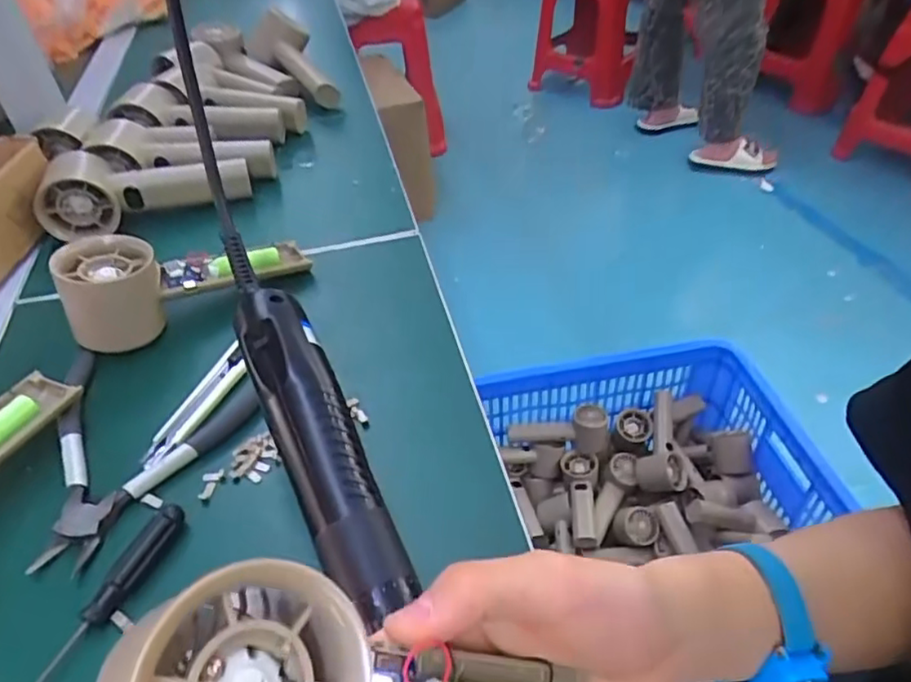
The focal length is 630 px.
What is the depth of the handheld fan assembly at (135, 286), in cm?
43.5
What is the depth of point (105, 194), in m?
0.491
